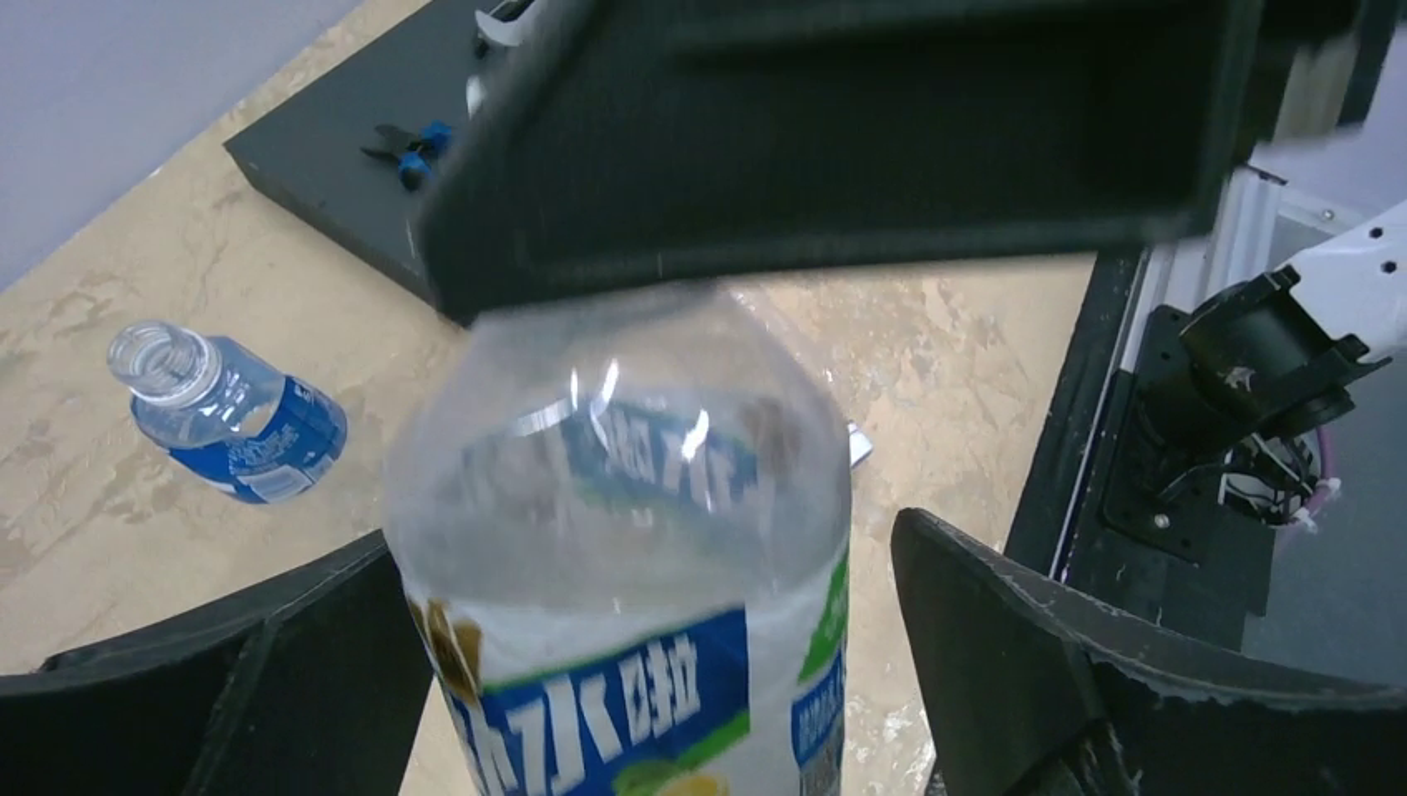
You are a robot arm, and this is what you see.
Tip to tip, the bottle at (241,422) measures about one hundred seven millimetres.
The real width of the bottle at (241,422) is roughly sixty-one millimetres.
